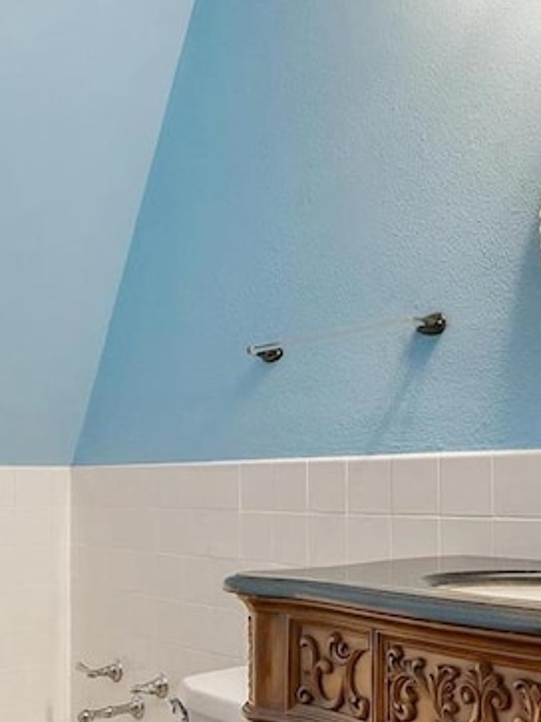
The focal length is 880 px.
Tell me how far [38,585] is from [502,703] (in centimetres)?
218

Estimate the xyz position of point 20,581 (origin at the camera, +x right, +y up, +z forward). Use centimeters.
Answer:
(-79, -70, 273)

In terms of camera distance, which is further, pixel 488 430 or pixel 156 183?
pixel 156 183

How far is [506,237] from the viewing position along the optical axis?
160cm

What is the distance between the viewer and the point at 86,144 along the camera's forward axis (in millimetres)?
2372

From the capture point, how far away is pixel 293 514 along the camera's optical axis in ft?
6.51

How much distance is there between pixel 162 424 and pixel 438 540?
3.49 feet

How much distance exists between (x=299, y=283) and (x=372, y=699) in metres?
1.19

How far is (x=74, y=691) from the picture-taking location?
109 inches

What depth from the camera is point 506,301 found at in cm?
158

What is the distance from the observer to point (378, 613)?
1.00 meters

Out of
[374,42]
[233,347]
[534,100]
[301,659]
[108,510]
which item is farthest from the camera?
[108,510]

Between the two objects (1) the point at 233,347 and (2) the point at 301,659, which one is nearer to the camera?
(2) the point at 301,659

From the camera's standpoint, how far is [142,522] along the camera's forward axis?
2.52 metres

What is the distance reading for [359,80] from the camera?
193 centimetres

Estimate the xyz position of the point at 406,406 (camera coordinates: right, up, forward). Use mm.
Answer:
(272, -98, 1755)

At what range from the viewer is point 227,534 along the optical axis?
7.17ft

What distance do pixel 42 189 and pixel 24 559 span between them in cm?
115

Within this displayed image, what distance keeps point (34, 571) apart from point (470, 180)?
73.1 inches

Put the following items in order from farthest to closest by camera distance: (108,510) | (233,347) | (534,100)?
(108,510) → (233,347) → (534,100)

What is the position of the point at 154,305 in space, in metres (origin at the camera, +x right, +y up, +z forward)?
(-0.33, 0.14, 2.52)

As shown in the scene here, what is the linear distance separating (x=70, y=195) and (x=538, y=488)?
1.50 metres

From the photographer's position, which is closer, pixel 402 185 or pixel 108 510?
pixel 402 185
